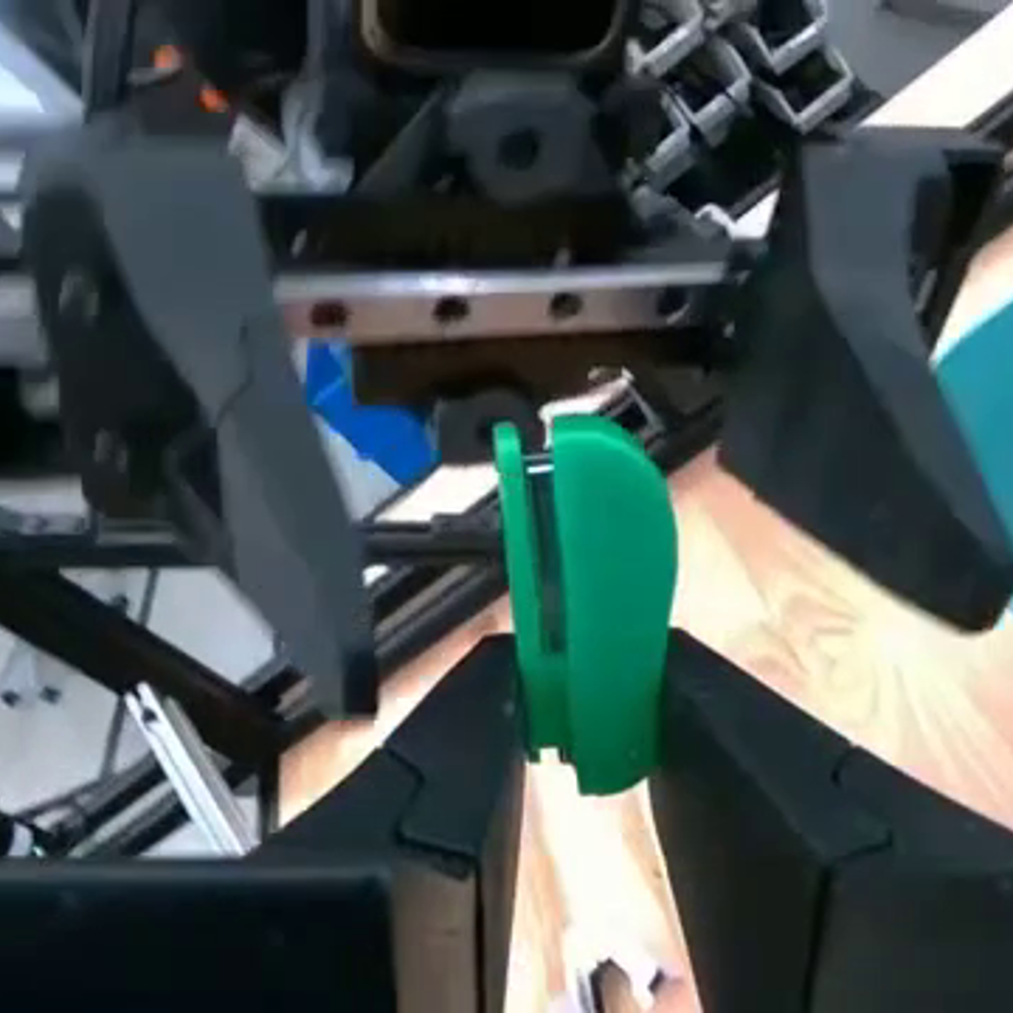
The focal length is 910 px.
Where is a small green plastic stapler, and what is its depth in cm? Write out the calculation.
Position in the image: (589, 597)
Edge pixels: (575, 416), (617, 790)
Size in pixels = √((617 - 575)² + (790 - 416)²) = 376 px
True size ≈ 4.1 cm
Distance = focal length · true size / size in pixels = 910 · 4.1 / 376 = 9.9 cm
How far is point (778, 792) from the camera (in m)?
0.07
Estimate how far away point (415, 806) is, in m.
0.06
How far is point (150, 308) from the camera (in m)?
0.12
